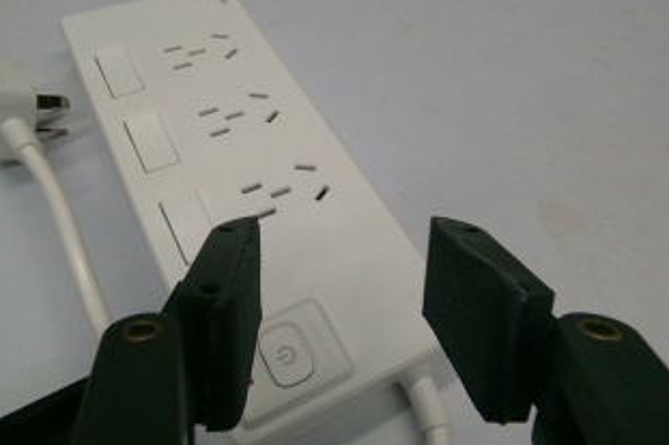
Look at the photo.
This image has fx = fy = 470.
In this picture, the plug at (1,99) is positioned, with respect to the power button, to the left.
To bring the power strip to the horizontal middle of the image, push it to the right.
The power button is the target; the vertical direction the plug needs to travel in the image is down.
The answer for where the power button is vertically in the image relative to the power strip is down.
